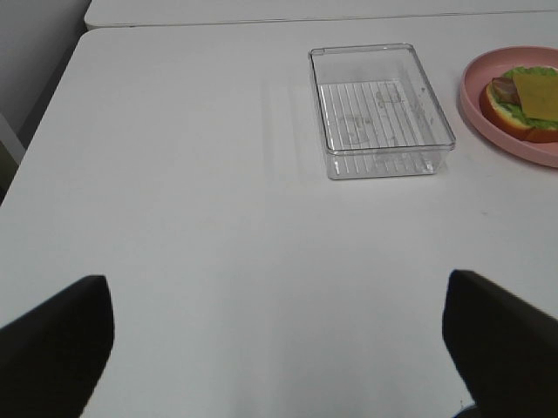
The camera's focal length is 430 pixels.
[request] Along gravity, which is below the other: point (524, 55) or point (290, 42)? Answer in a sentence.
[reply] Point (290, 42) is lower.
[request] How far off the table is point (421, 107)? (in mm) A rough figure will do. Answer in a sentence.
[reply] It's 19 millimetres up.
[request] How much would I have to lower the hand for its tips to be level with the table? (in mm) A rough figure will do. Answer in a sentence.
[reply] I'd estimate 240 millimetres.
